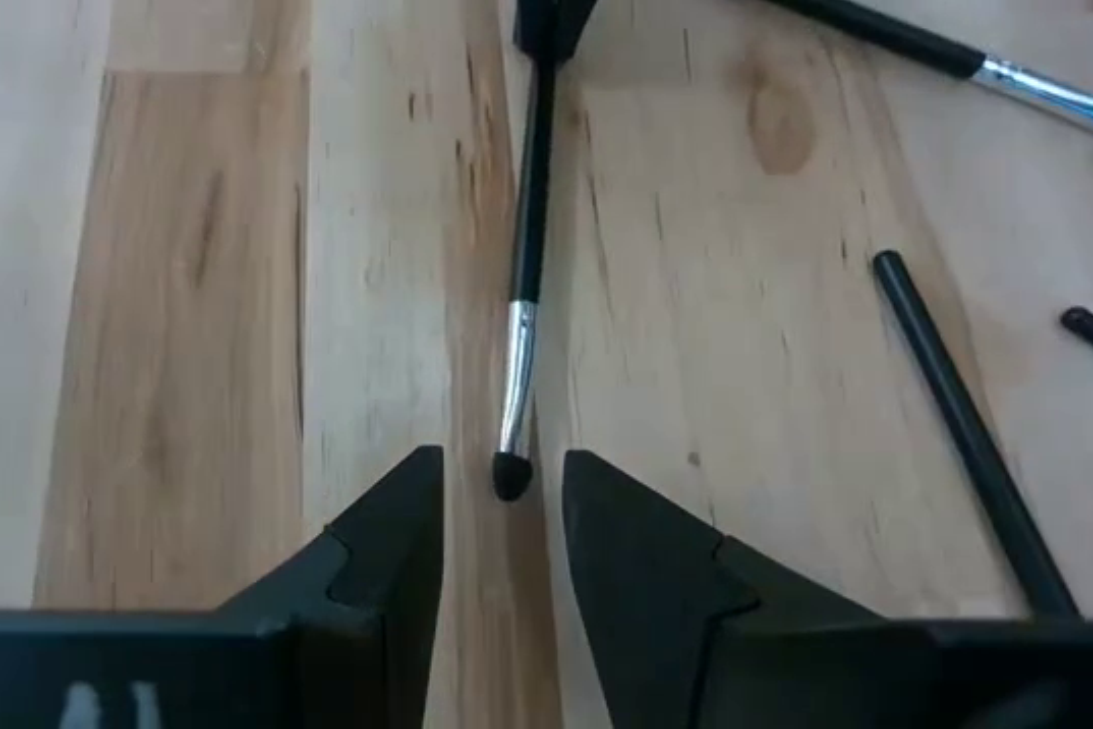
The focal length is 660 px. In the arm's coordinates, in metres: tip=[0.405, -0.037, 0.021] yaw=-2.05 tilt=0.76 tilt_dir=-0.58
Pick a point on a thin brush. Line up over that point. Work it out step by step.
Thin brush: pixel (526, 302)
Going straight down, the gripper lands at: (507, 498)
Offset right in the image ≈ 0.004 m
Offset up in the image ≈ 0.039 m
Image right, in the arm's axes = (cos(yaw), sin(yaw)) = (cos(-2.05), sin(-2.05)) = (-0.461, -0.887)
Image up, in the arm's axes = (-sin(yaw), cos(yaw)) = (0.887, -0.461)
Move = offset right × image right + offset up × image up = 0.004 × (-0.461, -0.887) + 0.039 × (0.887, -0.461) = (0.033, -0.022) m
Goal = tip + move = (0.405, -0.037) + (0.033, -0.022) = (0.438, -0.059) m
Length of the move = √(0.033² + (-0.022)²) = 0.040 m
Already lined up (within 0.02 m)? 0.040 ≥ 0.02, so no
